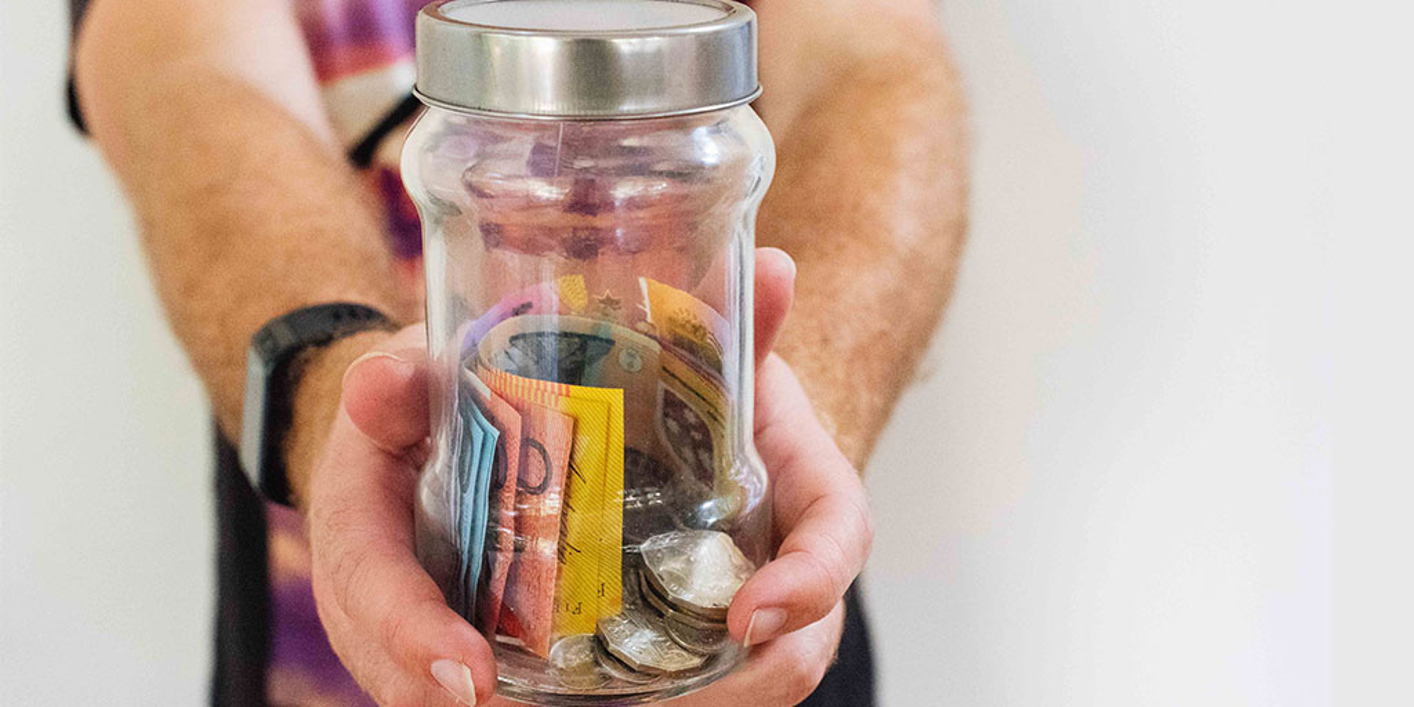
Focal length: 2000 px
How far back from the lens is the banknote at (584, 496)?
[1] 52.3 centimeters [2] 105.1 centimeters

1

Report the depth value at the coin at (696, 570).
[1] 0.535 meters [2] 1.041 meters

1

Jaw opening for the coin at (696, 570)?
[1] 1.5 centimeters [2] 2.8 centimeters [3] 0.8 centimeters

2

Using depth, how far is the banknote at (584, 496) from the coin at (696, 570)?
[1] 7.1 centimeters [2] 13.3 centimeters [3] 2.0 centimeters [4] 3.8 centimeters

4

